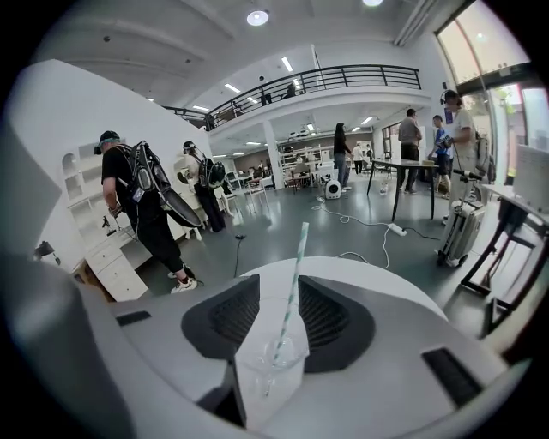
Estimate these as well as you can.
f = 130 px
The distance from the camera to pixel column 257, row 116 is 143.7 inches.
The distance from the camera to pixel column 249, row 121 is 150.5 inches.
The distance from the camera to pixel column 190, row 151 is 67.3 inches.
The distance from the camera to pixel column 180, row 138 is 79.5 inches.
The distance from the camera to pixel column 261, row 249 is 60.6 inches.
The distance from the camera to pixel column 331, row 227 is 64.5 inches.
